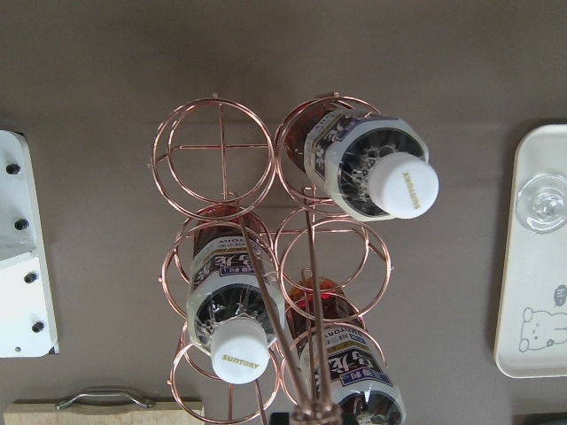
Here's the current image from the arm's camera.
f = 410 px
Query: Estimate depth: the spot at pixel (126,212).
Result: 45.4 cm
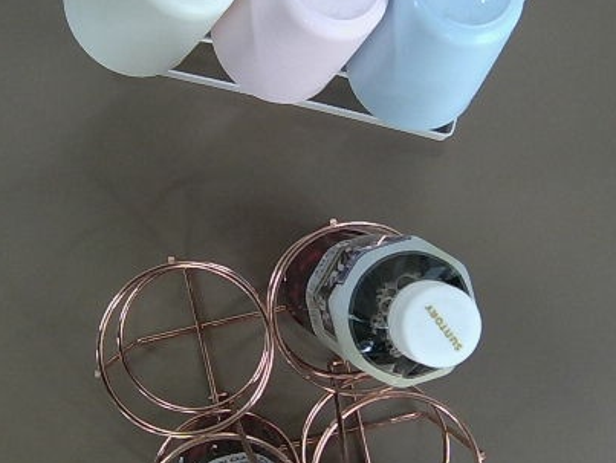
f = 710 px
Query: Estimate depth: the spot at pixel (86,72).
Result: 47.0 cm
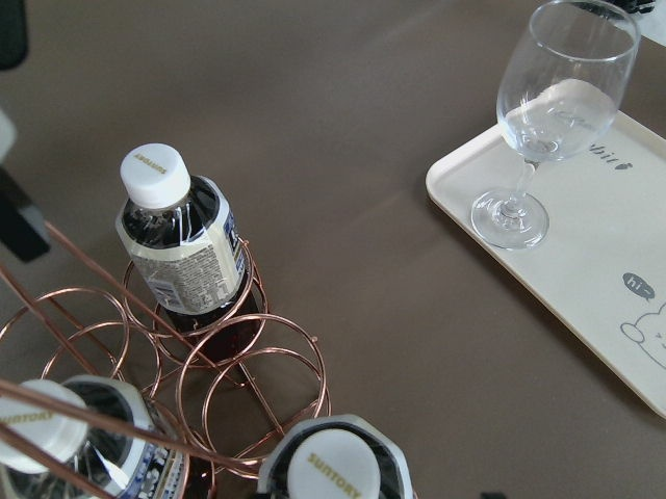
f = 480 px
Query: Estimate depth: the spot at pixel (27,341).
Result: 42.8 cm
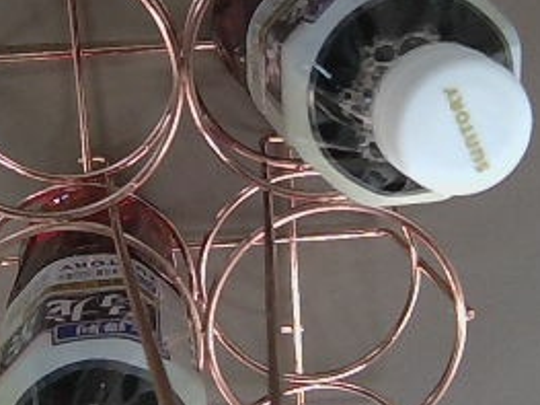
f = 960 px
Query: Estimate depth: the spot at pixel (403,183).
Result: 22.9 cm
